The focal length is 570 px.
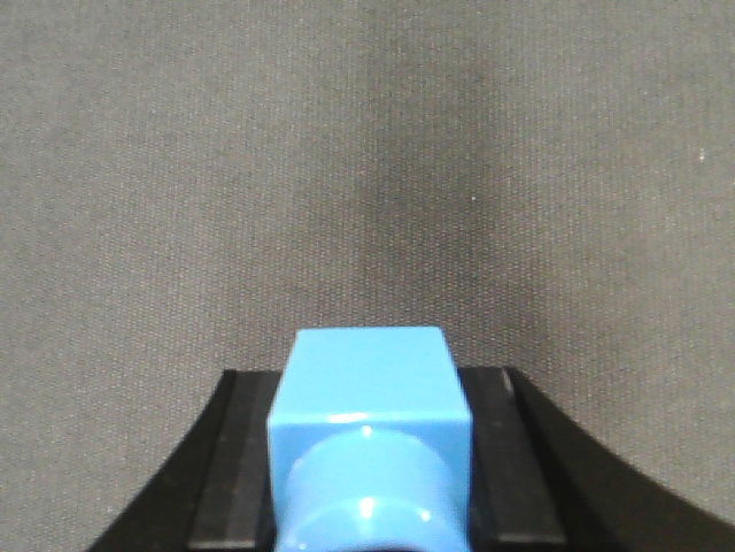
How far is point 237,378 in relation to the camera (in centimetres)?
10.8

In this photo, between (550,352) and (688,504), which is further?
(550,352)

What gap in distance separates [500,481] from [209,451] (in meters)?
0.044

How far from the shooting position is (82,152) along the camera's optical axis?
24.7cm

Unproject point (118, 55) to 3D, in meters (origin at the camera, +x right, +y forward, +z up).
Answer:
(-0.108, 0.251, 0.088)

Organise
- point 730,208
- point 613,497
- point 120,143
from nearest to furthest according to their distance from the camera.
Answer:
1. point 613,497
2. point 730,208
3. point 120,143

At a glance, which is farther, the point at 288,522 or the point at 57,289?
the point at 57,289

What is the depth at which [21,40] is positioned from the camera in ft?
0.842

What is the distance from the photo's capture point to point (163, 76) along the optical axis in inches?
9.77

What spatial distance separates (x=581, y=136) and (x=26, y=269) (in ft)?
0.772

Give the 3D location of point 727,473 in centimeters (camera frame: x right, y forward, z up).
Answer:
(13.2, 20.8, -7.9)

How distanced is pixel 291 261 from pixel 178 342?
56mm

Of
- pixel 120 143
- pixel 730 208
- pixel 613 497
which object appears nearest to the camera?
pixel 613 497

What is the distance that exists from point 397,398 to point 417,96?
0.577 ft

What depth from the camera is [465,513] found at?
0.078 m

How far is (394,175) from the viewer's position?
0.233 m

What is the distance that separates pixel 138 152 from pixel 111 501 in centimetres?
14.2

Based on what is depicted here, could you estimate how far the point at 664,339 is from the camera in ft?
0.710

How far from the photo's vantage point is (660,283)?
0.719 feet

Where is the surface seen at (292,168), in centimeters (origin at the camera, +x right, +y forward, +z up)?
(-3.1, 23.7, 3.7)

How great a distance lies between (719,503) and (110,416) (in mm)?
233

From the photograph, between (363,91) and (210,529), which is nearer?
(210,529)

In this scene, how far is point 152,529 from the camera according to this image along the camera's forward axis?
7.2 centimetres
